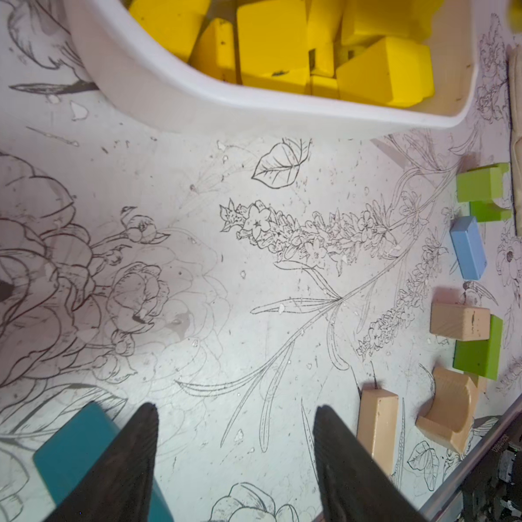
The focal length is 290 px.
Relative to the gripper, where exactly is the teal block at (74, 447): left/right, above/below, ahead/behind in cm? left by 6.8 centimetres; down by 3.4 centimetres; forward by 1.3 centimetres
